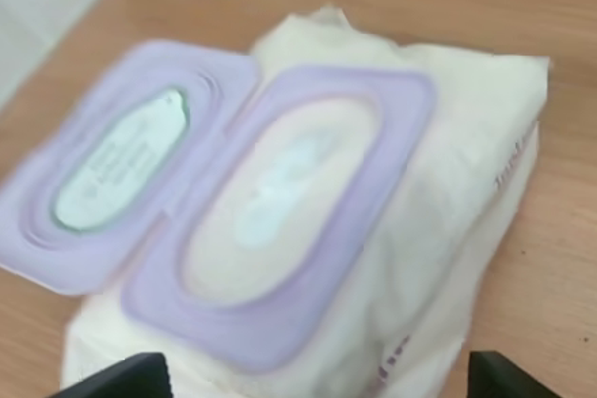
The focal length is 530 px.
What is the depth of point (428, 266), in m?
0.159
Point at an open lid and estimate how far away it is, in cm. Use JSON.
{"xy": [106, 165], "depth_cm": 18.8}
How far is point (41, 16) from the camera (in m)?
0.329
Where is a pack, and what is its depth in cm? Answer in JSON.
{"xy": [472, 165], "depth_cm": 17.2}
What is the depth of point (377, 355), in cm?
15.0
